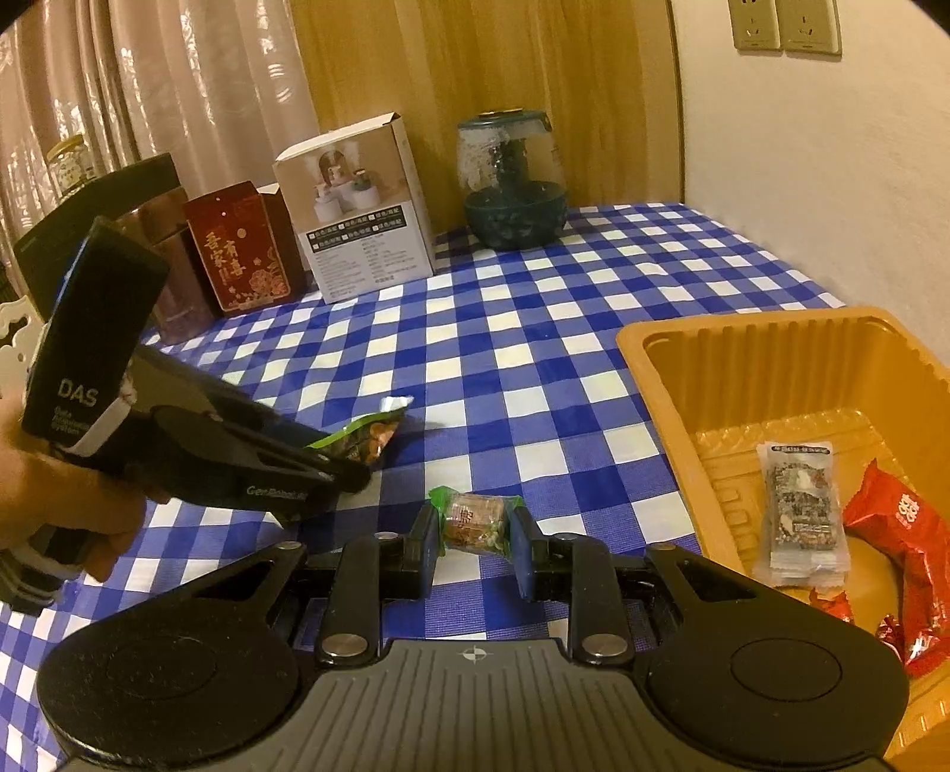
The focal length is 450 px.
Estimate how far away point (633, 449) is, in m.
0.245
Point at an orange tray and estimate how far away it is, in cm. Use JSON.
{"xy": [724, 384], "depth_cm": 22.6}
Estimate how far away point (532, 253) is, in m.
0.480
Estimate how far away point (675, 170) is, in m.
0.546
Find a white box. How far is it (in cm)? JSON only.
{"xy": [351, 191], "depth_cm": 40.5}
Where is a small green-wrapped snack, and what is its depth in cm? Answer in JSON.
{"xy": [473, 521], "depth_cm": 14.1}
